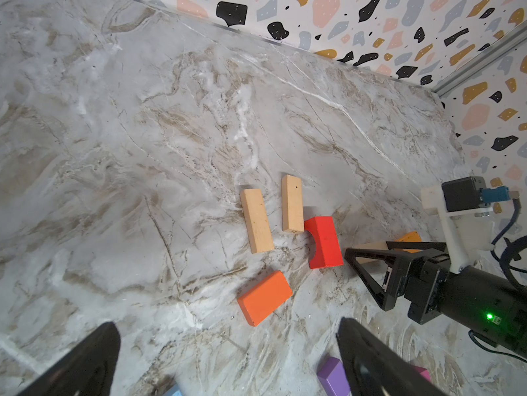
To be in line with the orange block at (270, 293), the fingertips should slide 0.047 m to the right.
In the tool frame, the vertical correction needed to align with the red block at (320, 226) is 0.063 m down.
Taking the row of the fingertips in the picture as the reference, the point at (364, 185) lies above it.
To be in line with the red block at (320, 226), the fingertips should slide 0.120 m to the right.
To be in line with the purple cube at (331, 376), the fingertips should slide 0.114 m to the right.
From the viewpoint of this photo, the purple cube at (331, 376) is 0.249 m away.
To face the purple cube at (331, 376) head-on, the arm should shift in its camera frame down.
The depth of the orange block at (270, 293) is 0.253 m.
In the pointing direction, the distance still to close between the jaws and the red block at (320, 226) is 0.187 m.
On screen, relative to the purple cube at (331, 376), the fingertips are higher.
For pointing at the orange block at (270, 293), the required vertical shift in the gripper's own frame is down.
